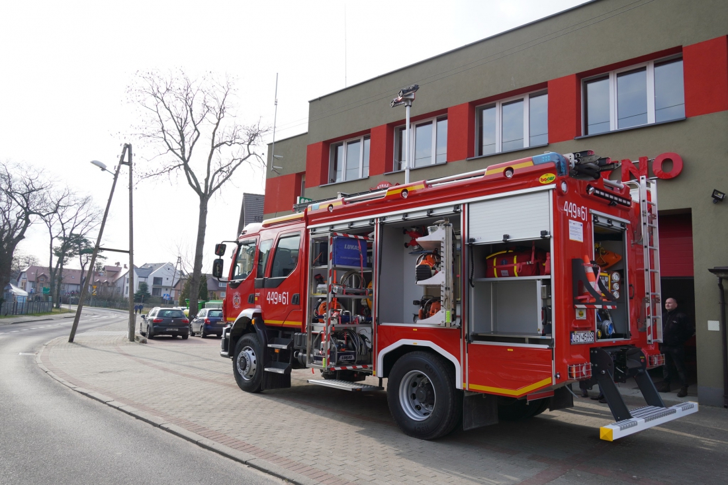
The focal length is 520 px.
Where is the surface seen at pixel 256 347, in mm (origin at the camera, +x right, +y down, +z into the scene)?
(-1928, 1886, 9242)

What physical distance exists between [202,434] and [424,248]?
3534mm

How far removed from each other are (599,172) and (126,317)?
54.3 meters

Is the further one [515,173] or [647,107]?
[647,107]

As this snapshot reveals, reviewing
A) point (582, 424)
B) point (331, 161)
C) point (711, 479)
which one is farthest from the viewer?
point (331, 161)

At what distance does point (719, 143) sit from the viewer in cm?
888

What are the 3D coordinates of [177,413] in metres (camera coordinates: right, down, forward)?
(-2.68, 2.46, 7.40)

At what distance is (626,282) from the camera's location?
20.8ft

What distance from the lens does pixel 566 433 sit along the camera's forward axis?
22.3 ft

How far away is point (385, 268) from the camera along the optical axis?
7.25 metres

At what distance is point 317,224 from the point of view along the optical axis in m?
8.38

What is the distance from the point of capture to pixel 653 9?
9.90 meters

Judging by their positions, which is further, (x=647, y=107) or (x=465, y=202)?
(x=647, y=107)

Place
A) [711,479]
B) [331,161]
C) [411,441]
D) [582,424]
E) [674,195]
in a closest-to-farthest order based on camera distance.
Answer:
[711,479] < [411,441] < [582,424] < [674,195] < [331,161]

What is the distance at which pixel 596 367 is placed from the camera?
5418mm

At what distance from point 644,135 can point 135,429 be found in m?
9.84

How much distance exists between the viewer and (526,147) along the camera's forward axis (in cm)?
1168

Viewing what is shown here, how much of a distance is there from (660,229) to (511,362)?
21.6 ft

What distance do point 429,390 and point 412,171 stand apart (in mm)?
8354

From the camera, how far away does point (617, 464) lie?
17.7 feet

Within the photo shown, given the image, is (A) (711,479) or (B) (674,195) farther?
(B) (674,195)

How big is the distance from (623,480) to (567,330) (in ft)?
4.85

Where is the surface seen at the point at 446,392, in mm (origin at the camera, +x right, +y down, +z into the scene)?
(942, 1717, 5895)
